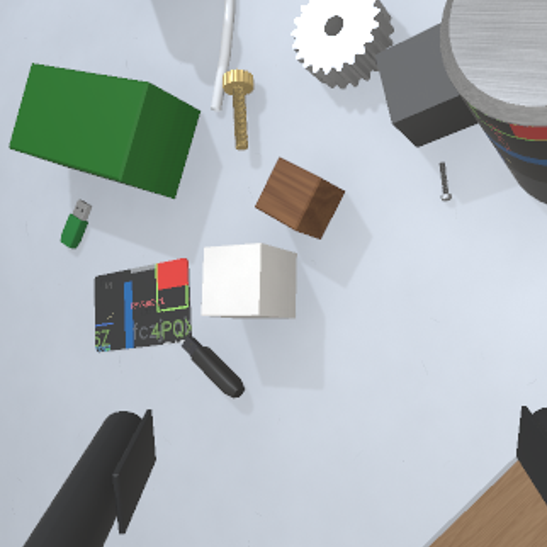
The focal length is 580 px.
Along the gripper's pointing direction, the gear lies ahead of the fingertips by 17.7 centimeters.
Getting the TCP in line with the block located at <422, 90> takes 4.6 centimeters right and 10.1 centimeters up.
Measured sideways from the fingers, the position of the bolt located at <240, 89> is 4.7 centimeters left.
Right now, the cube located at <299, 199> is 15.8 centimeters from the gripper tips.
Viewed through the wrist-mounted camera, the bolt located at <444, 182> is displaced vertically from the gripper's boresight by 5.7 centimeters up.
